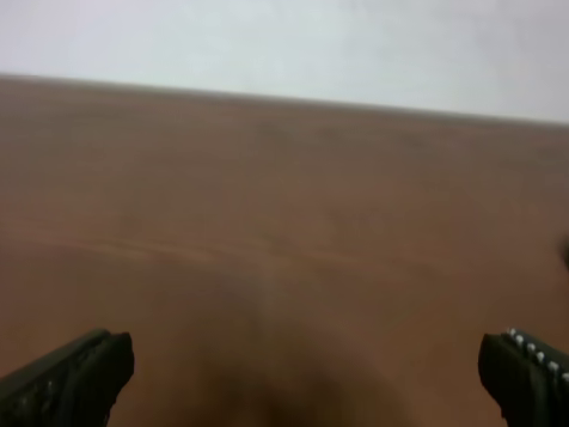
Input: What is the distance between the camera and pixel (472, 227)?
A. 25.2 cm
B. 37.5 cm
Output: B
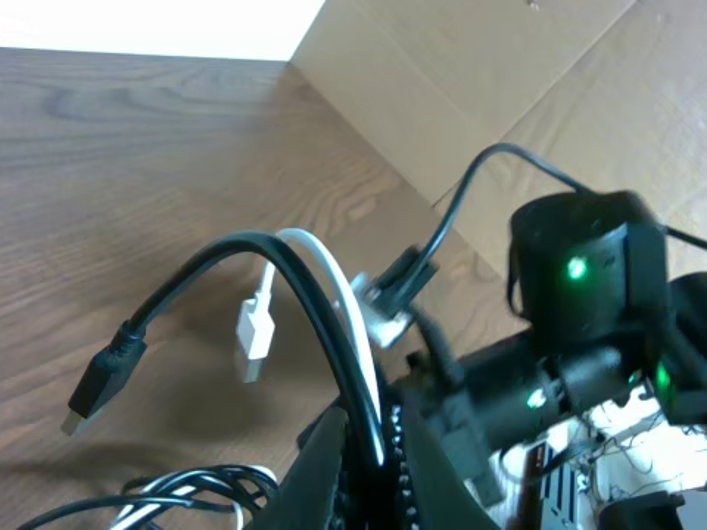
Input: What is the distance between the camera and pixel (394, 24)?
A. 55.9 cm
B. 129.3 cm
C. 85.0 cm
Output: C
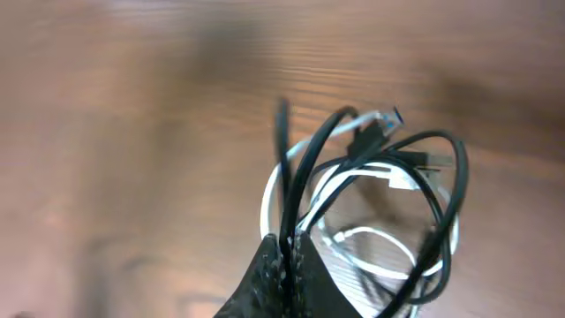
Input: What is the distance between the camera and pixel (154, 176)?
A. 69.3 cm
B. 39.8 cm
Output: B
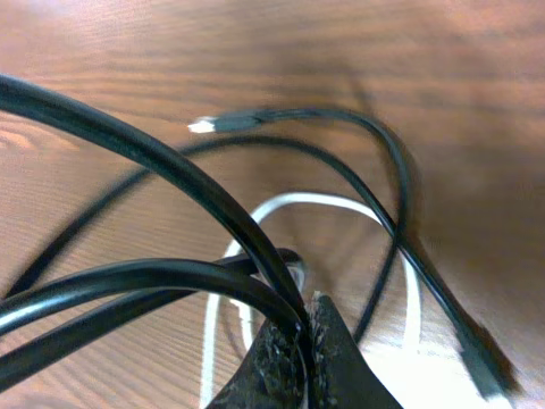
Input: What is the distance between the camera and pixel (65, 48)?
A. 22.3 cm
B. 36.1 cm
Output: B
